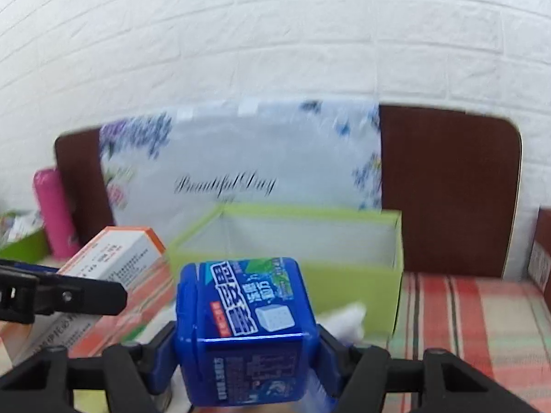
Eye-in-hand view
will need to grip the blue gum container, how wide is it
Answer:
4.8 centimetres
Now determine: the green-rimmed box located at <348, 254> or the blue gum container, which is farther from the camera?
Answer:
the green-rimmed box
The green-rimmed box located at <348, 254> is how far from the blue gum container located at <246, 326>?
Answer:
40.1 centimetres
